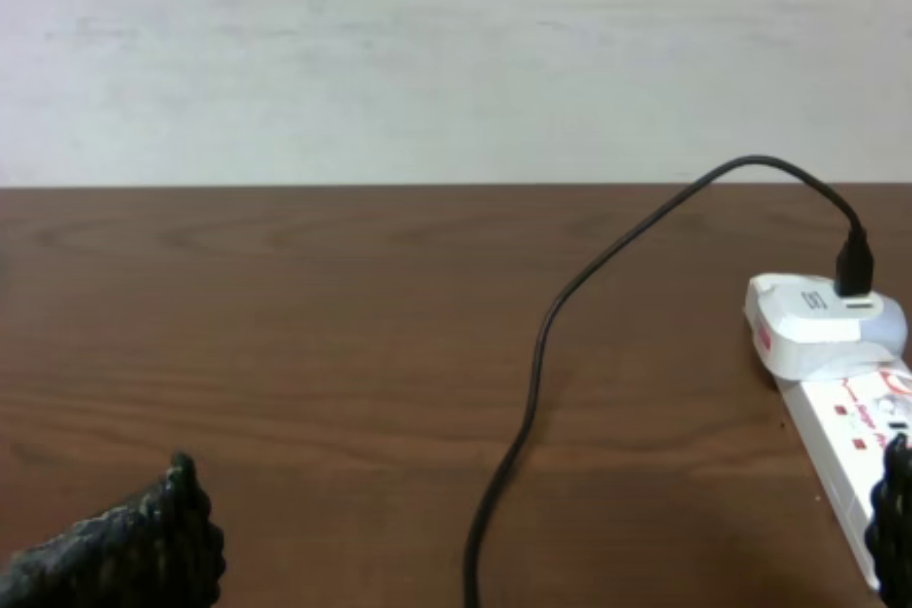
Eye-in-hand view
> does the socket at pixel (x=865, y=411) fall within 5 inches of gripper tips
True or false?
False
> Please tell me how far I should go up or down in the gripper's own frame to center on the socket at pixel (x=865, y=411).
Down 4.2 inches
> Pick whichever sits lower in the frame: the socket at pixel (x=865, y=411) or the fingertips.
The fingertips
